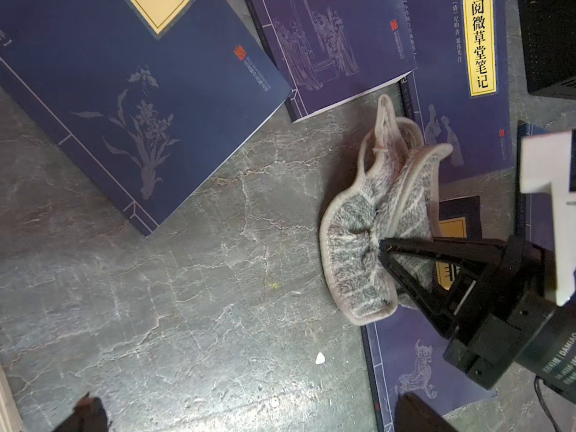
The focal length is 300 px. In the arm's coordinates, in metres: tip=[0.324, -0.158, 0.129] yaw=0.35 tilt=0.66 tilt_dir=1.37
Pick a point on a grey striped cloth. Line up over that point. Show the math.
Grey striped cloth: at (359, 249)
Where the gripper would land: (186, 333)
Error right in the image ≈ 0.134 m
Error up in the image ≈ 0.056 m
Image right, in the arm's axes = (cos(yaw), sin(yaw)) = (cos(0.35), sin(0.35)) = (0.939, 0.343)
Image up, in the arm's axes = (-sin(yaw), cos(yaw)) = (-0.343, 0.939)
Move = error right × image right + error up × image up = 0.134 × (0.939, 0.343) + 0.056 × (-0.343, 0.939) = (0.107, 0.099) m
New position = tip + move = (0.324, -0.158) + (0.107, 0.099) = (0.431, -0.059) m
Distance to move = √(0.107² + 0.099²) = 0.146 m
Lined up before moving (within 0.02 m)? 0.146 ≥ 0.02, so no
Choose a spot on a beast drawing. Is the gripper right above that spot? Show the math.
Beast drawing: at (421, 368)
Where the gripper would land: (186, 333)
Error right in the image ≈ 0.212 m
Error up in the image ≈ -0.044 m
Image right, in the arm's axes = (cos(yaw), sin(yaw)) = (cos(0.35), sin(0.35)) = (0.939, 0.343)
Image up, in the arm's axes = (-sin(yaw), cos(yaw)) = (-0.343, 0.939)
Move = error right × image right + error up × image up = 0.212 × (0.939, 0.343) + (-0.044) × (-0.343, 0.939) = (0.214, 0.031) m
New position = tip + move = (0.324, -0.158) + (0.214, 0.031) = (0.538, -0.127) m
Distance to move = √(0.214² + 0.031²) = 0.216 m
Lined up (within 0.02 m)? 0.216 ≥ 0.02, so no
